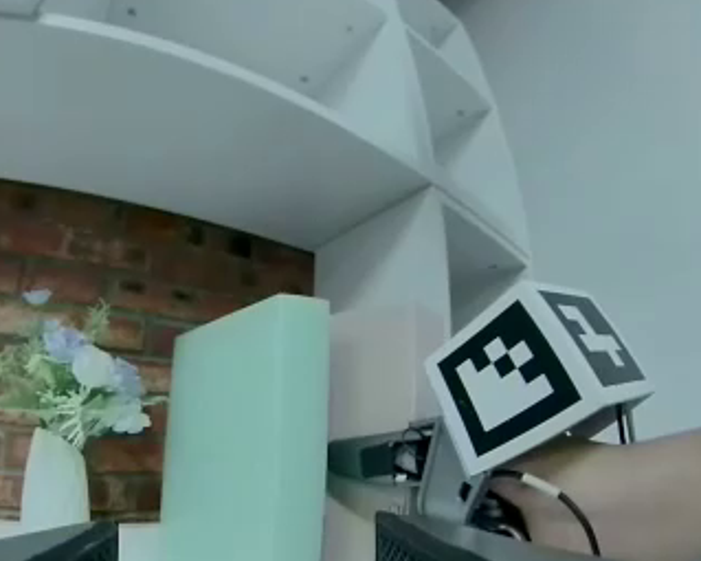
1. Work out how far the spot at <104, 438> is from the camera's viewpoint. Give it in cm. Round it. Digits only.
32
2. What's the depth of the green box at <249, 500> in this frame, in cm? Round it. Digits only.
18
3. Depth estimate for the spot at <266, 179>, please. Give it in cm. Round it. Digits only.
38
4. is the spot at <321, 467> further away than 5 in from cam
yes
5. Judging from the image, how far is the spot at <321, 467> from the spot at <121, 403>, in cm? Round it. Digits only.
20
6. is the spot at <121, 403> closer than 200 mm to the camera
no
